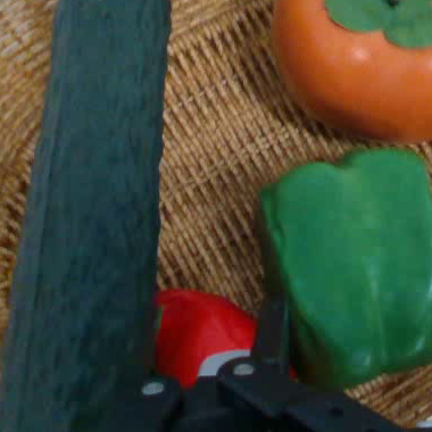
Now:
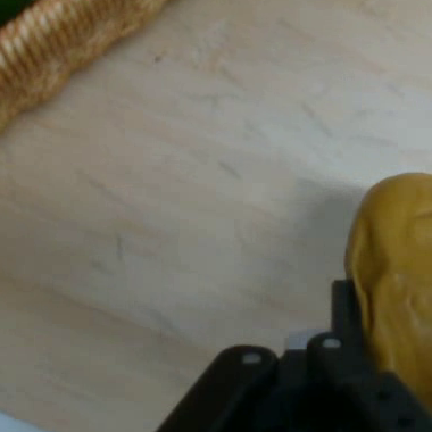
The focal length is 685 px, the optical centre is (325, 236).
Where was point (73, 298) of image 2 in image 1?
out of view
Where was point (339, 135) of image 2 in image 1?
out of view
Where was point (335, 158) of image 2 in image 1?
out of view
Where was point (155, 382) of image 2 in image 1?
out of view
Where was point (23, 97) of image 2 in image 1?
out of view
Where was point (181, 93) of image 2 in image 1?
out of view
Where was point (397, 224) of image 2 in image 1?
out of view
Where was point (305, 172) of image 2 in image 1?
out of view
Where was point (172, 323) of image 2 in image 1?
out of view
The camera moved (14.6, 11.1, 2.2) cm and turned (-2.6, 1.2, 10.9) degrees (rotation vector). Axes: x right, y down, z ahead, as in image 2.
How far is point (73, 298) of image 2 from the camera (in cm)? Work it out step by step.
Match in image 1: out of view, so can't triangulate
Estimated depth ≈ 24.1 cm
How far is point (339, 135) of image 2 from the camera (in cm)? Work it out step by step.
Match in image 1: out of view, so can't triangulate
Estimated depth ≈ 26.2 cm
